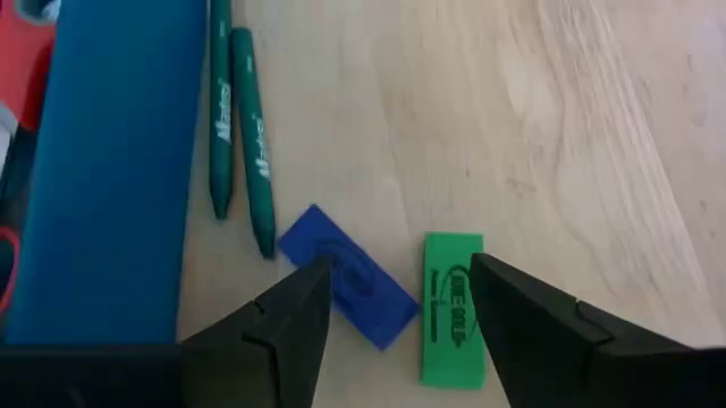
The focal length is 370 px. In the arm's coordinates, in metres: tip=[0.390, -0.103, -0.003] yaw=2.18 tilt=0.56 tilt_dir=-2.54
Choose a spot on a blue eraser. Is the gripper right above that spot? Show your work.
Blue eraser: at (345, 278)
Where the gripper would land: (399, 269)
Offset right in the picture ≈ -0.017 m
Offset up in the picture ≈ -0.003 m
Picture right, in the arm's axes = (cos(yaw), sin(yaw)) = (cos(2.18), sin(2.18)) = (-0.572, 0.820)
Picture up, in the arm's axes = (-sin(yaw), cos(yaw)) = (-0.820, -0.572)
Move = offset right × picture right + offset up × picture up = -0.017 × (-0.572, 0.820) + (-0.003) × (-0.820, -0.572) = (0.012, -0.012) m
Target = tip + move = (0.390, -0.103) + (0.012, -0.012) = (0.402, -0.115) m
Length of the move = √(0.012² + (-0.012)²) = 0.017 m
Lined up (within 0.02 m)? 0.017 < 0.02, so yes
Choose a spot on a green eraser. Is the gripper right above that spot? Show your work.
Green eraser: at (450, 305)
Where the gripper would land: (399, 269)
Offset right in the picture ≈ 0.016 m
Offset up in the picture ≈ -0.011 m
Picture right, in the arm's axes = (cos(yaw), sin(yaw)) = (cos(2.18), sin(2.18)) = (-0.572, 0.820)
Picture up, in the arm's axes = (-sin(yaw), cos(yaw)) = (-0.820, -0.572)
Move = offset right × picture right + offset up × picture up = 0.016 × (-0.572, 0.820) + (-0.011) × (-0.820, -0.572) = (0.000, 0.019) m
Target = tip + move = (0.390, -0.103) + (0.000, 0.019) = (0.390, -0.084) m
Length of the move = √(0.000² + 0.019²) = 0.019 m
Lined up (within 0.02 m)? 0.019 < 0.02, so yes
